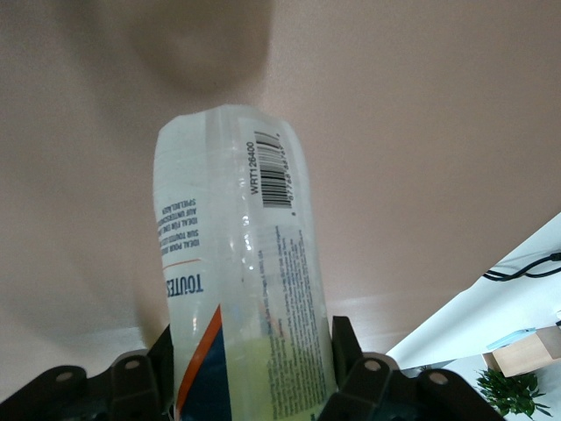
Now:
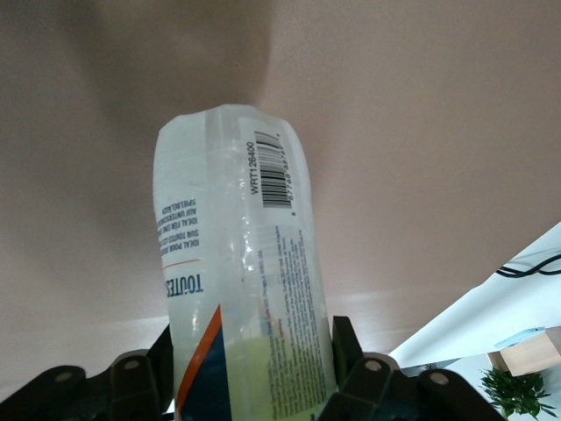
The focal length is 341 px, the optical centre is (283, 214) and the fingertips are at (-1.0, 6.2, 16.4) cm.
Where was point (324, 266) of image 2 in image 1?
[323, 267]
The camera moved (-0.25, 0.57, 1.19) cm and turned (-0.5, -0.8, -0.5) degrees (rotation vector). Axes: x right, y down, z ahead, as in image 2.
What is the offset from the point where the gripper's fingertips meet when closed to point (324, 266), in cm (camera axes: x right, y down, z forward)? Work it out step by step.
In image 1: (323, 267)
Lens distortion: small
Corrected for the turn = (323, 267) rotated by (0.5, 0.8, 0.5) degrees = (327, 264)
Shift in x = 327 - 324 = 3 px, too small to triangulate
Depth ≈ 41.5 cm
Right of the camera = (x - centre x) · depth / focal length = (324 - 283) · 41.5 / 341 = 5.0 cm
Down from the camera = (y - centre y) · depth / focal length = (266 - 214) · 41.5 / 341 = 6.3 cm
Offset = (right, down, depth) - fingertips = (5.0, 6.3, 41.5) - (-1.0, 6.2, 16.4) = (6.0, 0.1, 25.1) cm
Between the fingers? no
